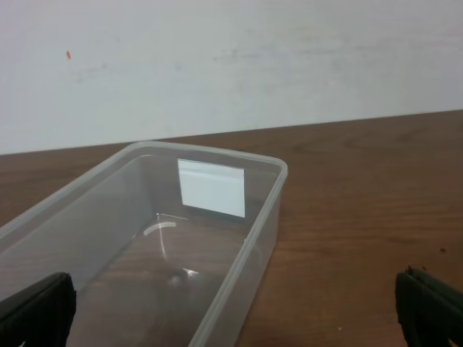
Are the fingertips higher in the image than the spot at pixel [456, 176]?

No.

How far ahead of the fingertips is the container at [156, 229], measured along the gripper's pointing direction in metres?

About 0.236 m, forward only.

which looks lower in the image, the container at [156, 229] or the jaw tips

In the image, the jaw tips appear lower than the container at [156, 229].

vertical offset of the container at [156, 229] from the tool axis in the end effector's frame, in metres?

Shift 0.153 m down.

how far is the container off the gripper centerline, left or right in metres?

0.107 m left.

